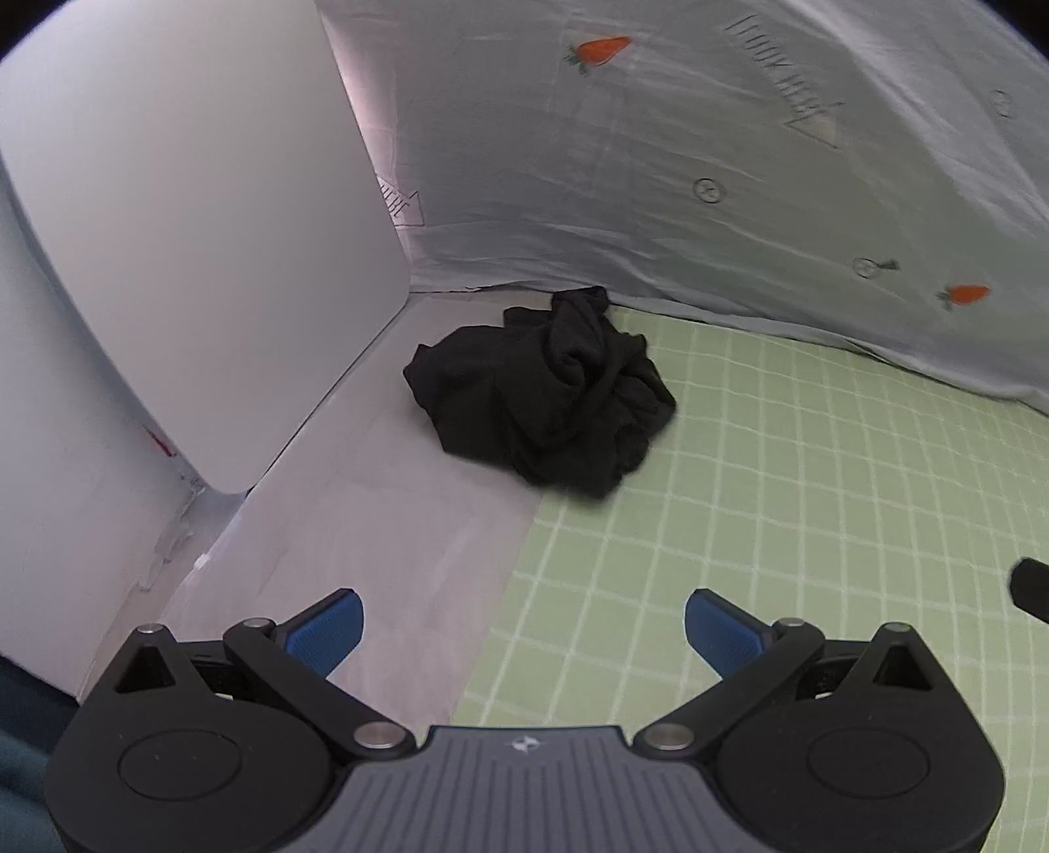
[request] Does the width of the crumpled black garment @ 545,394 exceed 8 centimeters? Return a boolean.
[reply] True
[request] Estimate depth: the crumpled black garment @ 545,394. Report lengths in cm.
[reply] 38.6 centimeters
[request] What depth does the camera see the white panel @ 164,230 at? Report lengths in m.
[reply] 0.314 meters
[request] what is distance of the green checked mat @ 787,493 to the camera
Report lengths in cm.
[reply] 38.5 centimeters
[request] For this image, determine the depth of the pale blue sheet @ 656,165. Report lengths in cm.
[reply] 43.4 centimeters
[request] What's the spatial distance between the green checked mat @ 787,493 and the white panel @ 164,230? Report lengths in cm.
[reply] 56.5 centimeters
